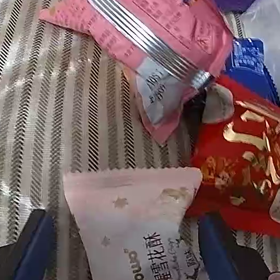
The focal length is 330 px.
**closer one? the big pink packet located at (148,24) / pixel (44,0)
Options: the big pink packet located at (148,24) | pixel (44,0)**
the big pink packet located at (148,24)

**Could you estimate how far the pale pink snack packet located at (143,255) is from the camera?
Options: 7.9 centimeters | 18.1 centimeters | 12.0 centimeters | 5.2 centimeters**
12.0 centimeters

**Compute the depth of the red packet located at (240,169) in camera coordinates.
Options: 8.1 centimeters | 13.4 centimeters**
13.4 centimeters

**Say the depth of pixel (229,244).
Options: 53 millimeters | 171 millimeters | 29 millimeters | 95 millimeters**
95 millimeters

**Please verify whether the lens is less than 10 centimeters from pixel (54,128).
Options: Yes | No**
No

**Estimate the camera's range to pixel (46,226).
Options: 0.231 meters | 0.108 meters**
0.108 meters

